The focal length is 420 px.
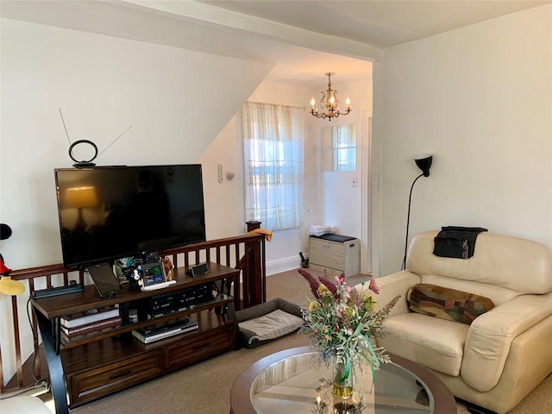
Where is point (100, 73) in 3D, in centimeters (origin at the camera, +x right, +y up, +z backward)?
(-129, 98, -308)

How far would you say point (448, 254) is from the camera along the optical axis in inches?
123

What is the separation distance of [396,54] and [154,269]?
279cm

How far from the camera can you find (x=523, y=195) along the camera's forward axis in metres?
3.05

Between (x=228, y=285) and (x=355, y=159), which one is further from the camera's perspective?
(x=355, y=159)

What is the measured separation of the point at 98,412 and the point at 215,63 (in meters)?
2.83

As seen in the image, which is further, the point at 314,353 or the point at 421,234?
the point at 421,234

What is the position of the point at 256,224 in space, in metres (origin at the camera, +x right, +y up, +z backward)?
(-0.23, -0.21, -4.95)

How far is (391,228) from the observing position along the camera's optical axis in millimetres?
3984

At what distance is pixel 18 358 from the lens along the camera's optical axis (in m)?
2.69

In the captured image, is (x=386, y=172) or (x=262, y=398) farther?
(x=386, y=172)

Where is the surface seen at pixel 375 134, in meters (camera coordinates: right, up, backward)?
(0.96, 0.70, -4.02)

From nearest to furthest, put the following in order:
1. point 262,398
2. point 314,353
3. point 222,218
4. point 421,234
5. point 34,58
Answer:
point 262,398, point 314,353, point 34,58, point 421,234, point 222,218

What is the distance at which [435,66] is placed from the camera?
137 inches

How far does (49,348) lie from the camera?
2471 mm

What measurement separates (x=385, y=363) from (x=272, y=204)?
351 cm

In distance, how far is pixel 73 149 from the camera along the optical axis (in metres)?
3.07

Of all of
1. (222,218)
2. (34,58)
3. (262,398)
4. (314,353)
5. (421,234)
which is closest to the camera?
(262,398)

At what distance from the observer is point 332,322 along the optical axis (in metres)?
1.81

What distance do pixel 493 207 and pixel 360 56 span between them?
171cm

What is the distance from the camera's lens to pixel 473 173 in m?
3.34

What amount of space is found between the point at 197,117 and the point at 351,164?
2671 mm

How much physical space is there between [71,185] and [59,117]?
0.71 metres
